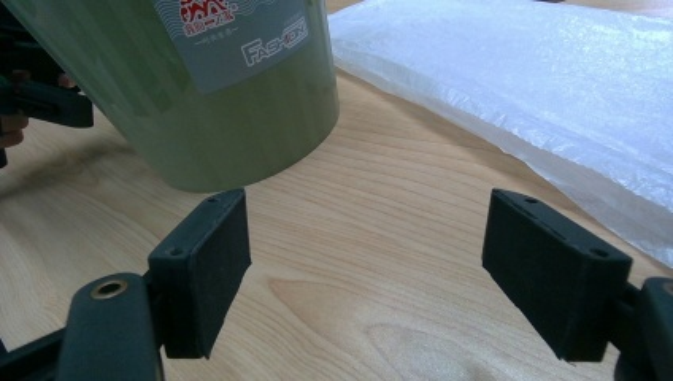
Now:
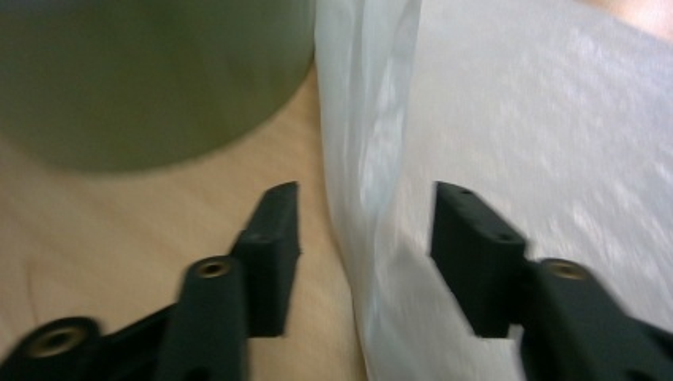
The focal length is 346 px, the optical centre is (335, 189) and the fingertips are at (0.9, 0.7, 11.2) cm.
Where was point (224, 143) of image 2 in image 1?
[293, 162]
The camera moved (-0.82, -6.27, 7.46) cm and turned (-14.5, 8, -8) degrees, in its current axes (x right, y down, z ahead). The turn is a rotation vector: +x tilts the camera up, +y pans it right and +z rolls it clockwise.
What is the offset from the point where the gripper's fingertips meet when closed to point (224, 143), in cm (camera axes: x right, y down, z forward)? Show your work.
Match in image 1: (293, 162)
Lens distortion: small
Without the rotation = (293, 162) rotated by (14.5, -8, 8) degrees = (250, 58)
Shift in y = 58 - 143 = -85 px
Pixels from centre = 58 - 189 = -131 px
Depth = (focal length * move down - pixels from centre * move ahead) / shift = (346 * (-6.27) - (-131) * 7.46) / (-85) = (-2169.42 - (-977.26)) / (-85) = -1192.16 / (-85) = 14.0 cm
Right of the camera = (x - centre x) * depth / focal length = (224 - 335) * 14.0 / 346 = -4.5 cm
Down from the camera = (y - centre y) * depth / focal length = (143 - 189) * 14.0 / 346 = -1.9 cm
Offset = (right, down, depth) - fingertips = (-4.5, -1.9, 14.0) - (0.9, 0.7, 11.2) = (-5.4, -2.6, 2.8) cm
Between the fingers? no
